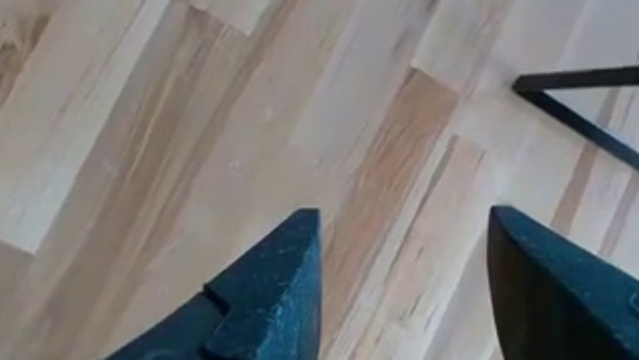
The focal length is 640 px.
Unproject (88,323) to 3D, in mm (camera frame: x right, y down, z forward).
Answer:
(-115, 71, 333)

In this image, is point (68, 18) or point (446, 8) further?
point (446, 8)

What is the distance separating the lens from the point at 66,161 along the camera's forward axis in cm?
31.9

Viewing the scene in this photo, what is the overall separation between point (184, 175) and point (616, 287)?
0.281 m

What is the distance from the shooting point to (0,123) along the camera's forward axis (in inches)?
12.12

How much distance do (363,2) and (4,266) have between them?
226 millimetres

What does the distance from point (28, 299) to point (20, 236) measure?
1.24 inches

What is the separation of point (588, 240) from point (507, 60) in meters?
0.133

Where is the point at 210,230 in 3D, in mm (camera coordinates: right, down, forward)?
(-57, 26, 345)

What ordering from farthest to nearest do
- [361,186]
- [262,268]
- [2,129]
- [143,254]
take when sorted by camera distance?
[361,186] → [143,254] → [2,129] → [262,268]

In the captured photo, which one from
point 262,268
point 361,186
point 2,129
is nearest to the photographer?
point 262,268

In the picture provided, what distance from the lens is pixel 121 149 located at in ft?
1.069

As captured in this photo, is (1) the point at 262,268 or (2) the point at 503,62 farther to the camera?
(2) the point at 503,62

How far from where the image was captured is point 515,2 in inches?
14.95

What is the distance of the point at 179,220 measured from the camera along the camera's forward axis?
33.9cm

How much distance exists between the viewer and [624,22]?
0.405 metres

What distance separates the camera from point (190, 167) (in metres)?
0.337

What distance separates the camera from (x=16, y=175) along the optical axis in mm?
313

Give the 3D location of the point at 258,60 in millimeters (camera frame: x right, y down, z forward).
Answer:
(-32, -64, 339)

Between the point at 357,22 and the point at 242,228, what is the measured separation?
0.129 meters

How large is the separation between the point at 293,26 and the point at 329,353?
0.605 ft

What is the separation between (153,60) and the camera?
1.061 feet
